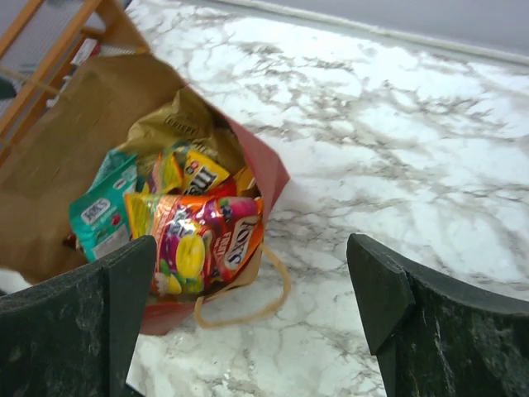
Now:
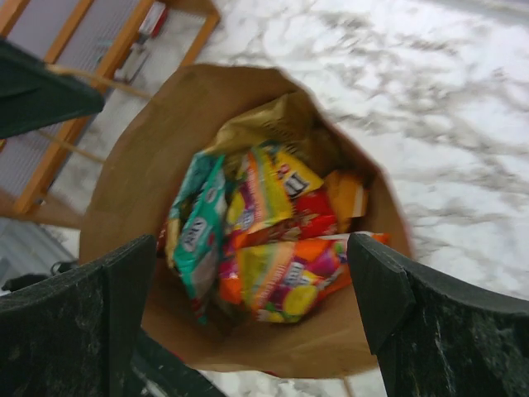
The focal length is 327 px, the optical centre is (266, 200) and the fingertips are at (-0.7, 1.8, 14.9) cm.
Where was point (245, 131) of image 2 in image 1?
[154, 130]
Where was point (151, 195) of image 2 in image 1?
[62, 184]
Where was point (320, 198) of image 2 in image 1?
[229, 189]
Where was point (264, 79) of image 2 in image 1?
[158, 76]
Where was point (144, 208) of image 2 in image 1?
[54, 195]
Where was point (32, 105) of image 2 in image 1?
out of view
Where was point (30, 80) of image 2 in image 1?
out of view
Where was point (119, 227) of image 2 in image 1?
[28, 208]
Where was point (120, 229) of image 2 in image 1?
[29, 210]
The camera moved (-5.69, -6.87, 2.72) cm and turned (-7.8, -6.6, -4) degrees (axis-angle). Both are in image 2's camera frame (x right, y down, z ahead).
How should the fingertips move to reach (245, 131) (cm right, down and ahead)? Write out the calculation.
Match in image 1: (154, 130)
Lens distortion: small
Corrected for the turn = (154, 130) rotated by (7.8, 6.6, 4) degrees = (198, 78)
Shift in y = 78 - 131 = -53 px
Pixels from centre = 78 - 200 = -122 px
Depth = (focal length · move down - pixels from centre · move ahead) / shift = (327 · (-6.87) - (-122) · 2.72) / (-53) = (-2246.49 - (-331.84)) / (-53) = -1914.65 / (-53) = 36.1 cm
Right of the camera = (x - centre x) · depth / focal length = (245 - 266) · 36.1 / 327 = -2.3 cm
Down from the camera = (y - centre y) · depth / focal length = (131 - 200) · 36.1 / 327 = -7.6 cm
Offset = (right, down, depth) - fingertips = (-2.3, -7.6, 36.1) - (-0.7, 1.8, 14.9) = (-1.6, -9.4, 21.2) cm
Would the fingertips close on that exact spot? no
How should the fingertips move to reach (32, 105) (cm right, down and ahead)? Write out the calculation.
Match in image 1: out of view, so can't triangulate
Depth ≈ 20.5 cm
Right of the camera ≈ -14.9 cm
Down from the camera ≈ -6.0 cm
Offset = (right, down, depth) - fingertips = (-14.9, -6.0, 20.5) - (-0.7, 1.8, 14.9) = (-14.2, -7.8, 5.6) cm
Would the fingertips close on that exact spot? no
